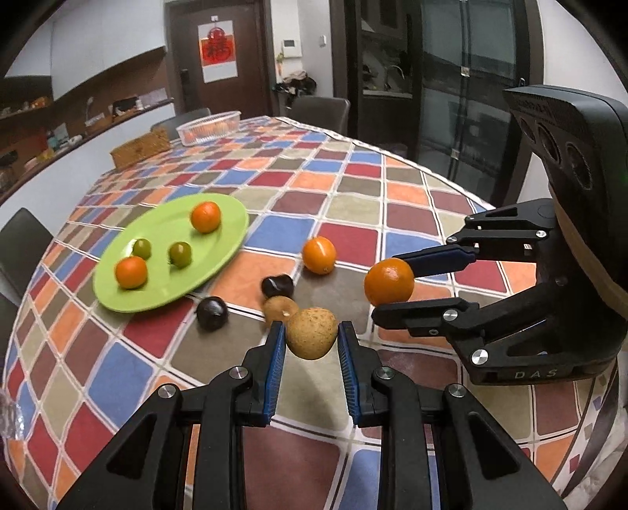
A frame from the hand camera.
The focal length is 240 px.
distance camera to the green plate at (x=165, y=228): 0.296 m.
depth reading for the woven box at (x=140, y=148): 0.683 m.
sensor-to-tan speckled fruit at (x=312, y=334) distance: 0.113 m.
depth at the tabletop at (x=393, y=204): 0.317 m.
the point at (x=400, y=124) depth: 2.062 m.
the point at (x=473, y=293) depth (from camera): 0.198 m.
